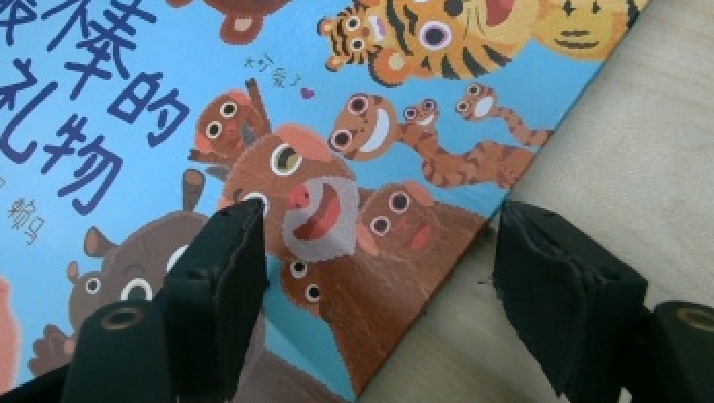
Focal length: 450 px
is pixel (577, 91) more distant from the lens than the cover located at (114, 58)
no

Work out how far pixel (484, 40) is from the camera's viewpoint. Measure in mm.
100 millimeters

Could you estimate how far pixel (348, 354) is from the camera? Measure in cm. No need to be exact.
10 centimeters

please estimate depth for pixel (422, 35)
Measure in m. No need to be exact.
0.12 meters

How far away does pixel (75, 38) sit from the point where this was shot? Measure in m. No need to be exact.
0.14 meters

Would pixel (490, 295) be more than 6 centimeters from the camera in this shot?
yes

